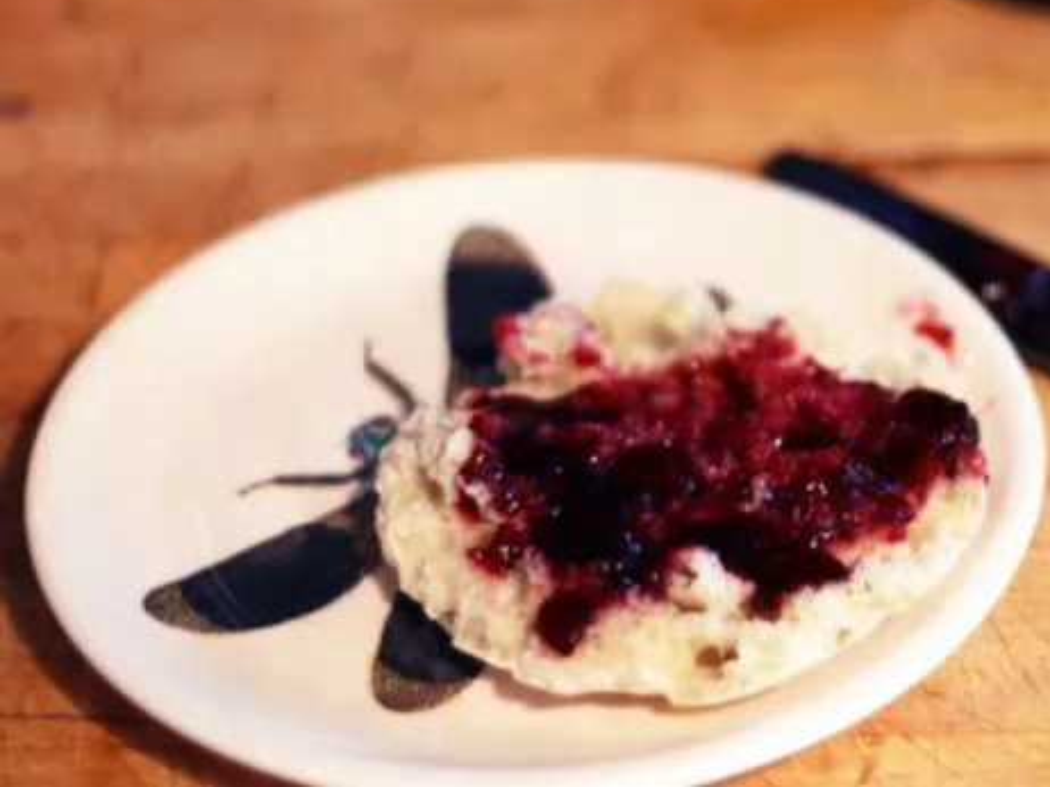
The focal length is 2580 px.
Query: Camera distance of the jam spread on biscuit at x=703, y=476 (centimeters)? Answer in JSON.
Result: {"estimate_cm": 38.6}
